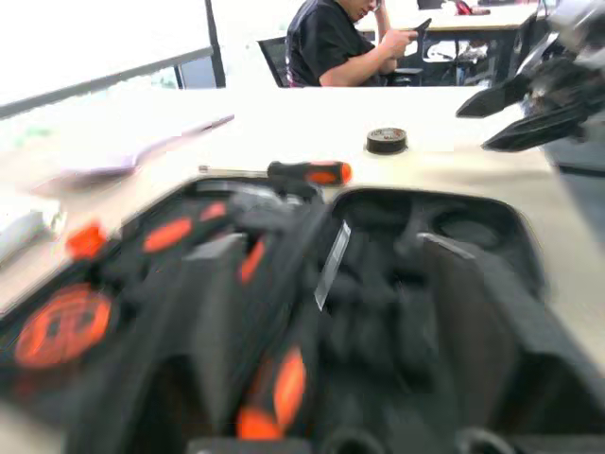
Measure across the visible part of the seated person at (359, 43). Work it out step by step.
Real size ≈ 37.4 cm
Edges: (285, 43), (407, 43)
Apparent size = 407 - 285 = 122 px
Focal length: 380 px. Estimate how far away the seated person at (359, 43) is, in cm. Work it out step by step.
Distance = focal length × real size / apparent size = 380 × 37.4 / 122 = 116.5 cm
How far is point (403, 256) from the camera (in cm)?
23.9
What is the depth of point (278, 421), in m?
0.154
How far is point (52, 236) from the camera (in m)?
0.312
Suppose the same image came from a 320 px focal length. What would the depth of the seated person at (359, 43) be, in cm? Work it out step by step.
Distance = focal length × real size / apparent size = 320 × 37.4 / 122 = 98.1 cm
